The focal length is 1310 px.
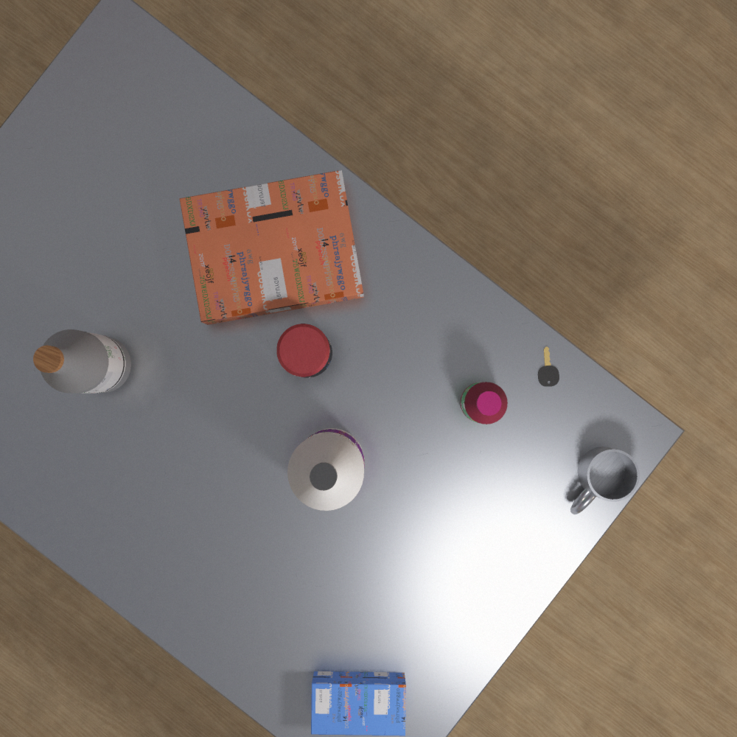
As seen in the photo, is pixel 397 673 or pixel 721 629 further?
pixel 721 629

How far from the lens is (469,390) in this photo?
5.434 ft

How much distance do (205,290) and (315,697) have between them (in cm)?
53.6

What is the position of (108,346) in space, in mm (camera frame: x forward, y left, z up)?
(1614, 321, 27)

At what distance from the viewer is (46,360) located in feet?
4.712

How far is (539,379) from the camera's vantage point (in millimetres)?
1733

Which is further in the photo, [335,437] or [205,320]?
[205,320]

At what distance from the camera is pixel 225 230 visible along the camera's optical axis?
1667mm

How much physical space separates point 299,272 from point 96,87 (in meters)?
0.381

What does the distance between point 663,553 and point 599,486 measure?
76.5 centimetres

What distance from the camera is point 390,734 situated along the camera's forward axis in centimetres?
165.6

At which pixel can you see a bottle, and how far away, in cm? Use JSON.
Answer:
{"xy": [326, 469], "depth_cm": 142.4}

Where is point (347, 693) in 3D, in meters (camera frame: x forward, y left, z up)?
(1.657, 0.027, -0.412)

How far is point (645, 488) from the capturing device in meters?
2.433

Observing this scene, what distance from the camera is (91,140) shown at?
174.2 cm

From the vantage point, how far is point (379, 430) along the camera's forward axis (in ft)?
5.695

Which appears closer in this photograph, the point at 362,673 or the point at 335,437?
the point at 335,437

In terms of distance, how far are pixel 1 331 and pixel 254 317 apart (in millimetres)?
338
